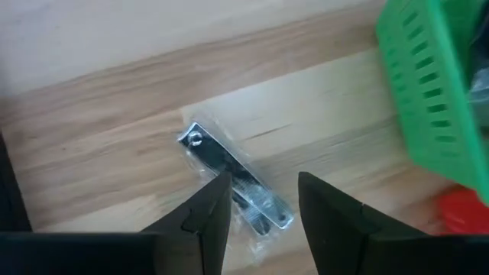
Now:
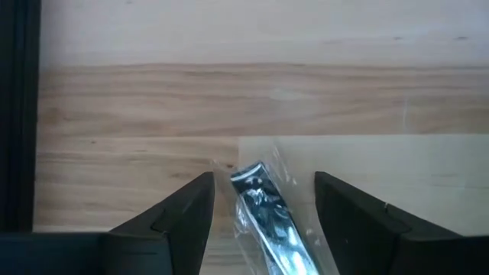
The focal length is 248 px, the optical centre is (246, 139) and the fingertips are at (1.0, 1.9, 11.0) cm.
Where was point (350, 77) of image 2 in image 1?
[246, 42]
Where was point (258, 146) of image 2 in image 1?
[195, 110]
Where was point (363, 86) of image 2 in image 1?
[256, 46]
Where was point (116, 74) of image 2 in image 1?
[65, 88]
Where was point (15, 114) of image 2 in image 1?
out of view
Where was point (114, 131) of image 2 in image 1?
[78, 134]
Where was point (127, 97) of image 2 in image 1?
[81, 104]
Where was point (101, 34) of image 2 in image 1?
[41, 59]
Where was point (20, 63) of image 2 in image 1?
out of view
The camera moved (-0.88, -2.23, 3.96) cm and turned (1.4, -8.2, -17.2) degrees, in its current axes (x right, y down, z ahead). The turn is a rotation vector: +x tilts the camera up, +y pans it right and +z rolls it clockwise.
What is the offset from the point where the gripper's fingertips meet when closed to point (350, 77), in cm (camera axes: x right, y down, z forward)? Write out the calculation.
In image 1: (246, 42)
Lens distortion: small
Without the rotation = (246, 42) rotated by (-1.4, 8.2, 17.2) degrees = (309, 57)
Shift in x = 309 - 350 = -41 px
Pixels from centre = 309 - 246 = 63 px
Depth = (focal length * move right - pixels from centre * move ahead) / shift = (248 * (-0.88) - 63 * 3.96) / (-41) = (-218.24 - 249.48) / (-41) = -467.72 / (-41) = 11.4 cm
Right of the camera = (x - centre x) * depth / focal length = (350 - 246) * 11.4 / 248 = 4.8 cm
Down from the camera = (y - centre y) * depth / focal length = (77 - 139) * 11.4 / 248 = -2.9 cm
From the fingertips = (right, down, depth) - fingertips = (4.8, -2.9, 11.4) - (1.0, 1.9, 11.0) = (3.8, -4.8, 0.4) cm
Between the fingers? no
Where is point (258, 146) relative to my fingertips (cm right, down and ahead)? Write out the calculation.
In image 1: (195, 110)
Lens distortion: small
Without the rotation = (195, 110) rotated by (-1.4, 8.2, 17.2) degrees = (240, 108)
Shift in y = 108 - 146 = -38 px
Pixels from centre = 108 - 139 = -31 px
Depth = (focal length * move down - pixels from centre * move ahead) / shift = (248 * (-2.23) - (-31) * 3.96) / (-38) = (-553.04 - (-122.76)) / (-38) = -430.28 / (-38) = 11.3 cm
Right of the camera = (x - centre x) * depth / focal length = (258 - 246) * 11.3 / 248 = 0.5 cm
Down from the camera = (y - centre y) * depth / focal length = (146 - 139) * 11.3 / 248 = 0.3 cm
From the fingertips = (right, down, depth) - fingertips = (0.5, 0.3, 11.3) - (1.0, 1.9, 11.0) = (-0.5, -1.6, 0.3) cm
Between the fingers? maybe
